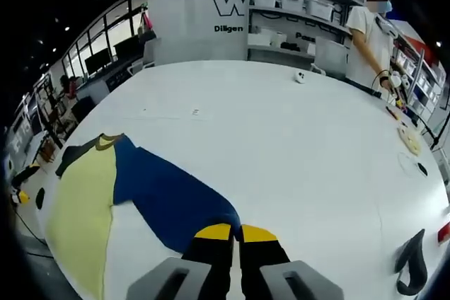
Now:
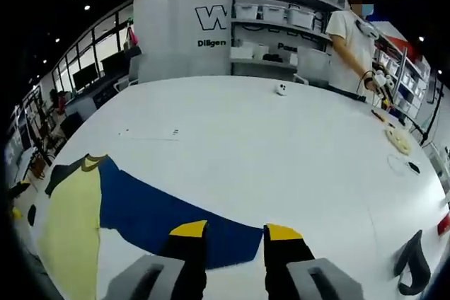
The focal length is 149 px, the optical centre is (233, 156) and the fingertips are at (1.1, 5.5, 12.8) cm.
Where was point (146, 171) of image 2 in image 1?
[164, 147]
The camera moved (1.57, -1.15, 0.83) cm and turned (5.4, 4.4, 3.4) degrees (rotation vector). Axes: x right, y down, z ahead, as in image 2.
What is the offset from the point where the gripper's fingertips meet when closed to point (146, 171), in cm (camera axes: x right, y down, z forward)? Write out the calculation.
In image 1: (164, 147)
Lens distortion: too large to triangulate
Depth ≈ 29.3 cm
Right of the camera ≈ -19.8 cm
Down from the camera ≈ 3.5 cm
Offset = (right, down, depth) − fingertips = (-19.8, 3.5, 29.3) − (1.1, 5.5, 12.8) = (-20.9, -2.0, 16.5) cm
If I closed now, would that point be between the fingertips? no
